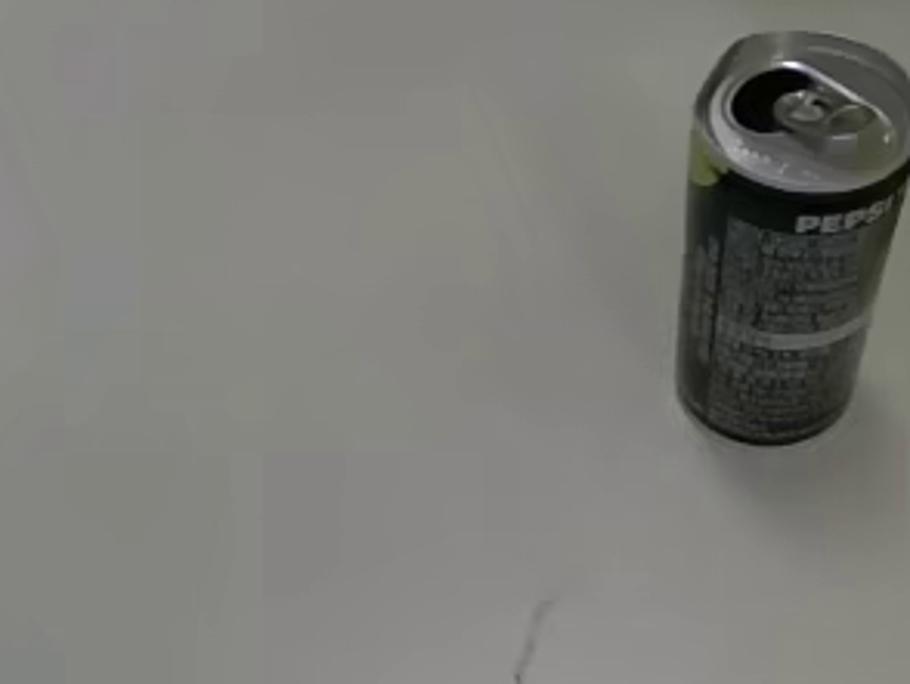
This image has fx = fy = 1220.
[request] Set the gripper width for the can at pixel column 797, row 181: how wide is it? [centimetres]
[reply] 4.6 centimetres.
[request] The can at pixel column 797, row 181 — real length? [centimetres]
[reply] 10.9 centimetres.
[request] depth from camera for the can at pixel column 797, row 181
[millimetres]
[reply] 262 millimetres.
